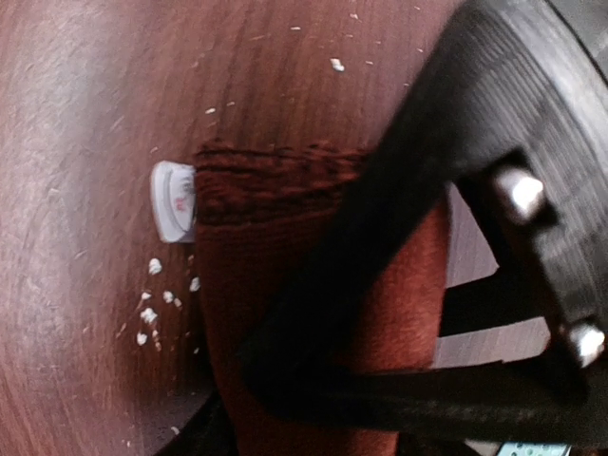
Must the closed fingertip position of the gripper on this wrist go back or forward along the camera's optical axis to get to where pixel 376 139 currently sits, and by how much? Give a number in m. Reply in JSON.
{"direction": "forward", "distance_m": 0.023}

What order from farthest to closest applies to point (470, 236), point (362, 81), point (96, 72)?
point (470, 236) > point (362, 81) > point (96, 72)

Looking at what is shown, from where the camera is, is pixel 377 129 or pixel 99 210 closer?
pixel 99 210

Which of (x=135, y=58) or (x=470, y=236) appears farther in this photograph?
(x=470, y=236)

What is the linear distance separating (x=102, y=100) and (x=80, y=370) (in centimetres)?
7.9

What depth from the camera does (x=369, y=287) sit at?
46mm

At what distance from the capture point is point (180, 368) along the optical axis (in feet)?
0.295

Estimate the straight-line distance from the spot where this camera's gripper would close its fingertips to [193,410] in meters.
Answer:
0.042

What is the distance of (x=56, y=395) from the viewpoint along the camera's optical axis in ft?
0.228

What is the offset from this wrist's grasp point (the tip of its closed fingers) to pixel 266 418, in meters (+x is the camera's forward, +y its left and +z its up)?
(-0.024, 0.012, 0.008)

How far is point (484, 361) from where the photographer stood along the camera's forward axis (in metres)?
0.188

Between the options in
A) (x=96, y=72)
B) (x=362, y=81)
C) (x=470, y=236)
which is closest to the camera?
(x=96, y=72)

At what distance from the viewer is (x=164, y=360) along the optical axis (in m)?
0.087

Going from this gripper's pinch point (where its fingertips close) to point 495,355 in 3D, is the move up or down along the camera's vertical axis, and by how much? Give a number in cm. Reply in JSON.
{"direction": "down", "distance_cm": 4.1}

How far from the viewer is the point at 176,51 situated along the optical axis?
0.077m

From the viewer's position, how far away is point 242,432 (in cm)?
7.1

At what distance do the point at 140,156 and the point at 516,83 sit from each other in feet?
0.276

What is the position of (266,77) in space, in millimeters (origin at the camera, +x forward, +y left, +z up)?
(91, 13, 46)

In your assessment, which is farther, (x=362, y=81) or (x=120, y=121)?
(x=362, y=81)

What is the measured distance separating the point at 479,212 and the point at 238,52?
0.082m

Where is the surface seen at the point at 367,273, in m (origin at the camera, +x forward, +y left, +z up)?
(0.044, -0.008, -0.007)

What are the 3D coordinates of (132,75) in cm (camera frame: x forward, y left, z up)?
(7.2, 4.8, 4.1)

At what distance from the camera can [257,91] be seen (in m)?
0.091

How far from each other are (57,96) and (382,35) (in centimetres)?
11.5

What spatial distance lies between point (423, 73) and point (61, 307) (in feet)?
0.326

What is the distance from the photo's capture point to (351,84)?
4.18 inches

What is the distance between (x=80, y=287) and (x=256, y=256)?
5.6 centimetres
